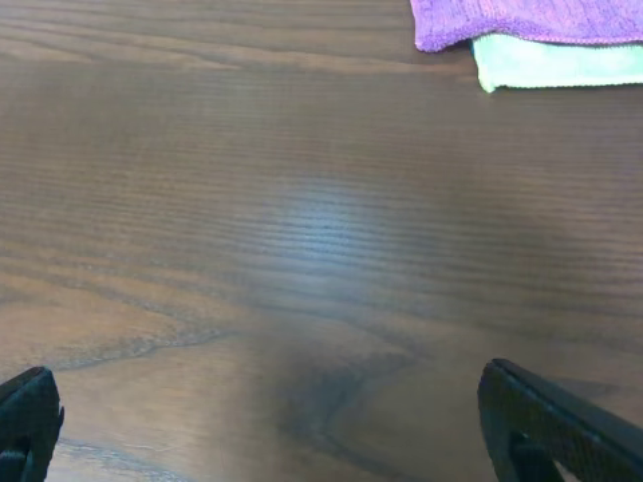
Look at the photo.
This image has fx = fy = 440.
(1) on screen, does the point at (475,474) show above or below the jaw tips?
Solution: below
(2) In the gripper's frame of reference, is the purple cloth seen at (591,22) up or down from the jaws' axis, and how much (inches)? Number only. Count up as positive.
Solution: 3.2
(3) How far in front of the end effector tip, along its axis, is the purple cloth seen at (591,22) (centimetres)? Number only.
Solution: 21.7
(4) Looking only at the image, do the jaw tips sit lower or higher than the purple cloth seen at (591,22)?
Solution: lower
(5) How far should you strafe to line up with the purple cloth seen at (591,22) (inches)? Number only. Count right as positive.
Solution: 7.8
